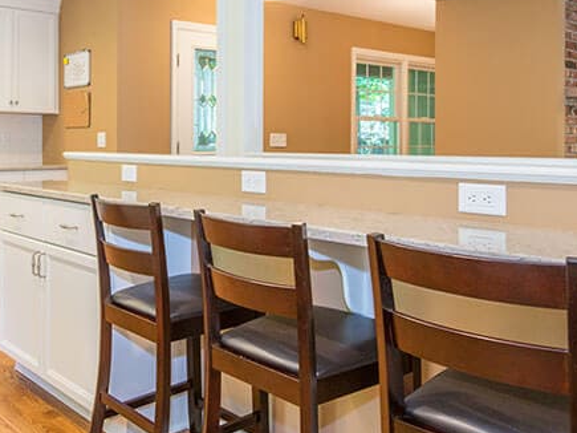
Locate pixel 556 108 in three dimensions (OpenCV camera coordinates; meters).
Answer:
(1.78, -0.76, 4.98)

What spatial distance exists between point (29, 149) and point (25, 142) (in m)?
0.07

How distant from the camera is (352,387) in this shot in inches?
69.4

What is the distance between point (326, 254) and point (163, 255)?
494 mm

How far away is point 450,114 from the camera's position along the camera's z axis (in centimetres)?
552

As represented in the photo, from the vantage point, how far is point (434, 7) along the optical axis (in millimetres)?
6442

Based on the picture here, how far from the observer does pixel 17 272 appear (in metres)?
3.00

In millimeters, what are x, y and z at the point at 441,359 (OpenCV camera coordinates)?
(273, 260, 1390)

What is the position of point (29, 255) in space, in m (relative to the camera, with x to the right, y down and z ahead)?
(-1.13, 0.18, 2.89)

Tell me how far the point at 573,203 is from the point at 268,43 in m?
4.52

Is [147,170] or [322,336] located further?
[147,170]

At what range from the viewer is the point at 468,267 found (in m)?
1.27

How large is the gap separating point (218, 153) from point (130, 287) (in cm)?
166

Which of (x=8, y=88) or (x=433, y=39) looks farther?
(x=433, y=39)

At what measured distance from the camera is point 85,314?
2.57 meters

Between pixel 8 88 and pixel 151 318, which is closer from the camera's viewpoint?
pixel 151 318

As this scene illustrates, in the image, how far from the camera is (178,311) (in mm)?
2151

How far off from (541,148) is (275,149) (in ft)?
7.02

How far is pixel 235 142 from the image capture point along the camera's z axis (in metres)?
3.89

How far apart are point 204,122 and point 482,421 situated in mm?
4492

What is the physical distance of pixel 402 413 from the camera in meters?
1.50

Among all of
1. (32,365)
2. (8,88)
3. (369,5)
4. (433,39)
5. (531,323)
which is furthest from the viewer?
(433,39)

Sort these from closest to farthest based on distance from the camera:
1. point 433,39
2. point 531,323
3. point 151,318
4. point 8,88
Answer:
point 531,323
point 151,318
point 8,88
point 433,39
